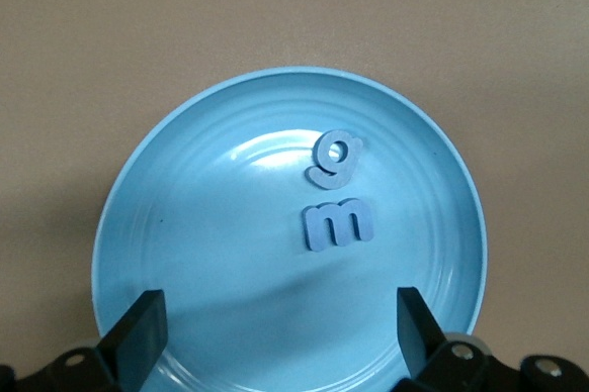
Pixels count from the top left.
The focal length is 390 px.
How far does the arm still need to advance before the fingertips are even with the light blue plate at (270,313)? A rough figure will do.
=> About 4 cm.
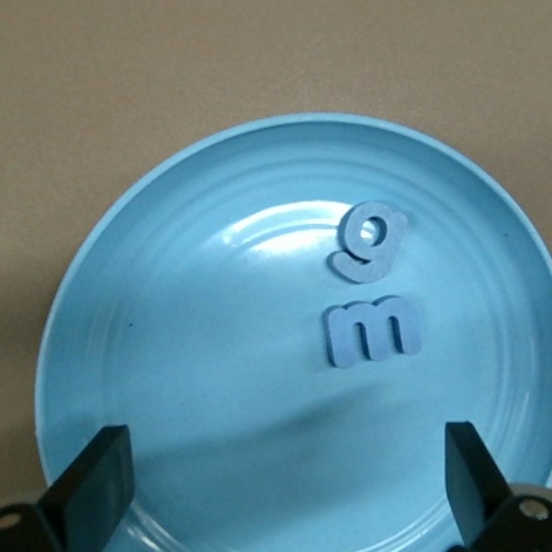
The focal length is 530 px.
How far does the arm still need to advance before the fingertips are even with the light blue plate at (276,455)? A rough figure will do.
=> About 4 cm.
